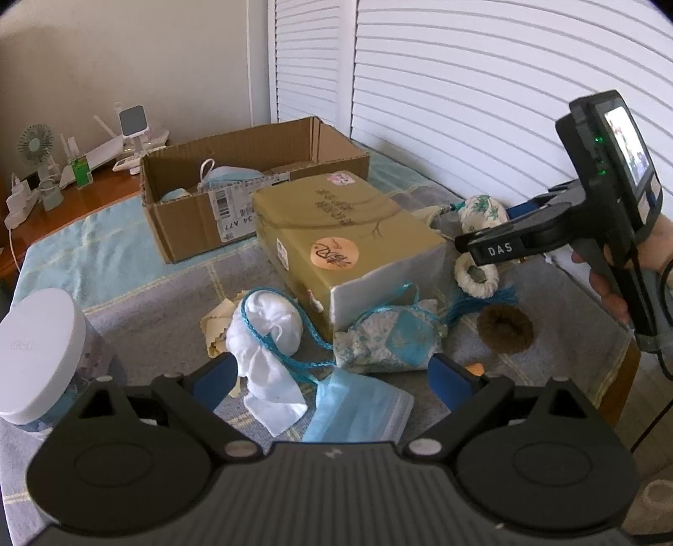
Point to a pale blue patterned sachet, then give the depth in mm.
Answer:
[389,342], 183 mm

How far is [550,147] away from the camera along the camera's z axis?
0.252 metres

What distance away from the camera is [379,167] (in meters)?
0.414

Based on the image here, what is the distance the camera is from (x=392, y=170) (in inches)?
16.08

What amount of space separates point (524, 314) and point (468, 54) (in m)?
0.308

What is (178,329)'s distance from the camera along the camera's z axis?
219 mm

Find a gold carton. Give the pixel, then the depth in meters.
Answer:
(345, 235), 0.202 meters

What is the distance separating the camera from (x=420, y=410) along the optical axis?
177mm

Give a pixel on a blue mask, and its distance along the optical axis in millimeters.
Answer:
(358,410), 151 millimeters

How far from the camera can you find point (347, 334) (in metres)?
0.187

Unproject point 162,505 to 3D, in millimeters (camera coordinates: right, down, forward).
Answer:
(-30, 39, 38)

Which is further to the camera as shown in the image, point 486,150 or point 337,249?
point 486,150

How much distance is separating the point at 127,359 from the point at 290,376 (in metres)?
0.134

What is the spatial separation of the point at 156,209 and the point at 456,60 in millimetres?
377

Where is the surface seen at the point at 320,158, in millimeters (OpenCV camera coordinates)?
(-16, -163, 394)

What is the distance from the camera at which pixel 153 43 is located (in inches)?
22.35

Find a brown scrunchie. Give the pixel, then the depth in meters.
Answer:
(505,328), 0.210 meters

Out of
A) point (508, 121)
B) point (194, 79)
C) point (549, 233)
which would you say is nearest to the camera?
point (549, 233)

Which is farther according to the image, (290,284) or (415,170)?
(415,170)

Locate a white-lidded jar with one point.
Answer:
(40, 349)

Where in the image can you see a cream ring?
(478, 275)

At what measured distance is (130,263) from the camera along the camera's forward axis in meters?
0.272

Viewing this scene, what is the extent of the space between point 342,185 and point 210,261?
13.8 cm
